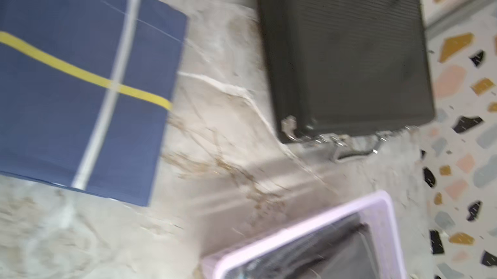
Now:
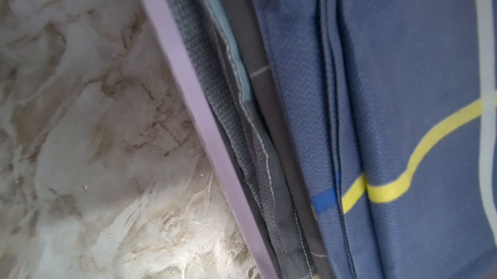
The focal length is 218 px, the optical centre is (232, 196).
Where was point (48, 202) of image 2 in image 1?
out of view
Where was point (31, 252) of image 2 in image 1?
out of view
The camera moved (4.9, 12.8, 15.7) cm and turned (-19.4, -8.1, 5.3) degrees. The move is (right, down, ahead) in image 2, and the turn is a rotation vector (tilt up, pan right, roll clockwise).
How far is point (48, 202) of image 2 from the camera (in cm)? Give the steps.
In image 1: out of view, so can't triangulate
Depth ≈ 13.6 cm
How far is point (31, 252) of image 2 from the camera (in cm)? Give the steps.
In image 1: out of view, so can't triangulate
Depth ≈ 14.0 cm
